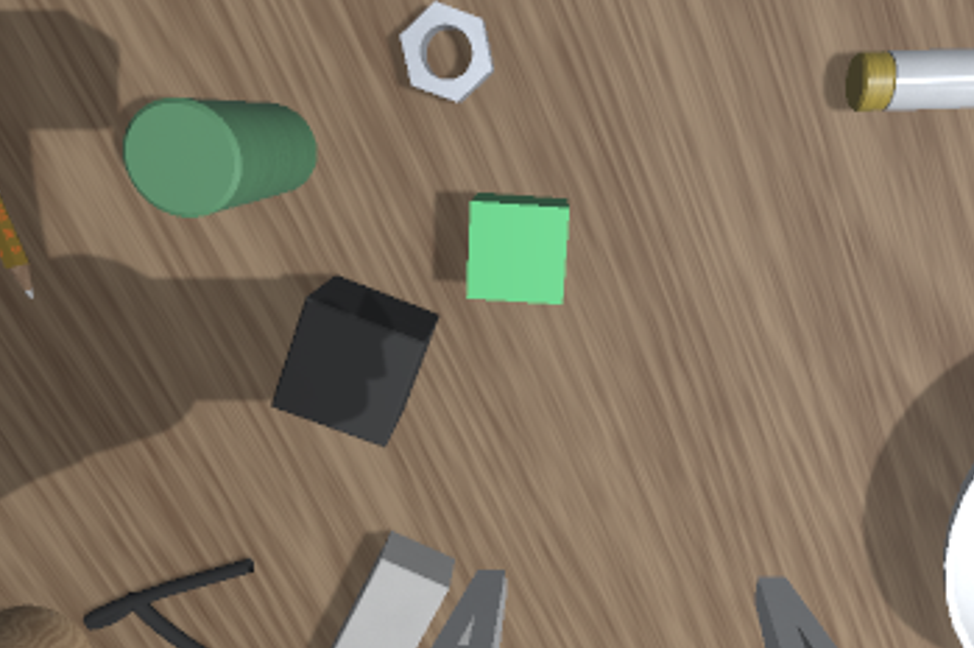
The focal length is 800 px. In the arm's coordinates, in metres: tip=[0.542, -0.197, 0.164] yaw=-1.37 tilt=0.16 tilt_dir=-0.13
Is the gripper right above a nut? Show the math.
Nut: pixel (422, 40)
Spot straight below the gripper: (578, 289)
Offset right in the image ~ -0.049 m
Offset up in the image ~ 0.080 m
Image right, in the arm's axes = (cos(yaw), sin(yaw)) = (cos(-1.37), sin(-1.37)) = (0.199, -0.980)
Image up, in the arm's axes = (-sin(yaw), cos(yaw)) = (0.980, 0.199)
Move = offset right * image right + offset up * image up = -0.049 * (0.199, -0.980) + 0.080 * (0.980, 0.199) = (0.069, 0.064) m
New position = tip + move = (0.542, -0.197) + (0.069, 0.064) = (0.611, -0.133) m
Distance to move = sqrt(0.069**2 + 0.064**2) = 0.094 m
Lined up (within 0.02 m)? 0.094 >= 0.02, so no
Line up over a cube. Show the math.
Cube: pixel (517, 247)
Spot straight below the gripper: (578, 289)
Offset right in the image ~ -0.020 m
Offset up in the image ~ 0.019 m
Image right, in the arm's axes = (cos(yaw), sin(yaw)) = (cos(-1.37), sin(-1.37)) = (0.199, -0.980)
Image up, in the arm's axes = (-sin(yaw), cos(yaw)) = (0.980, 0.199)
Move = offset right * image right + offset up * image up = -0.020 * (0.199, -0.980) + 0.019 * (0.980, 0.199) = (0.015, 0.023) m
New position = tip + move = (0.542, -0.197) + (0.015, 0.023) = (0.557, -0.174) m
Distance to move = sqrt(0.015**2 + 0.023**2) = 0.027 m
Lined up before moving (within 0.02 m)? 0.027 >= 0.02, so no
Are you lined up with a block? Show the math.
Block: pixel (389, 618)
Spot straight below the gripper: (578, 289)
Offset right in the image ~ -0.069 m
Offset up in the image ~ -0.120 m
Image right, in the arm's axes = (cos(yaw), sin(yaw)) = (cos(-1.37), sin(-1.37)) = (0.199, -0.980)
Image up, in the arm's axes = (-sin(yaw), cos(yaw)) = (0.980, 0.199)
Move = offset right * image right + offset up * image up = -0.069 * (0.199, -0.980) + (-0.120) * (0.980, 0.199) = (-0.131, 0.044) m
New position = tip + move = (0.542, -0.197) + (-0.131, 0.044) = (0.411, -0.153) m
Distance to move = sqrt((-0.131)**2 + 0.044**2) = 0.138 m
Lined up (within 0.02 m)? 0.138 >= 0.02, so no
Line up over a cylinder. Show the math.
Cylinder: pixel (216, 155)
Spot straight below the gripper: (578, 289)
Offset right in the image ~ -0.093 m
Offset up in the image ~ 0.049 m
Image right, in the arm's axes = (cos(yaw), sin(yaw)) = (cos(-1.37), sin(-1.37)) = (0.199, -0.980)
Image up, in the arm's axes = (-sin(yaw), cos(yaw)) = (0.980, 0.199)
Move = offset right * image right + offset up * image up = -0.093 * (0.199, -0.980) + 0.049 * (0.980, 0.199) = (0.030, 0.101) m
New position = tip + move = (0.542, -0.197) + (0.030, 0.101) = (0.572, -0.096) m
Distance to move = sqrt(0.030**2 + 0.101**2) = 0.105 m
Lined up before moving (within 0.02 m)? 0.105 >= 0.02, so no
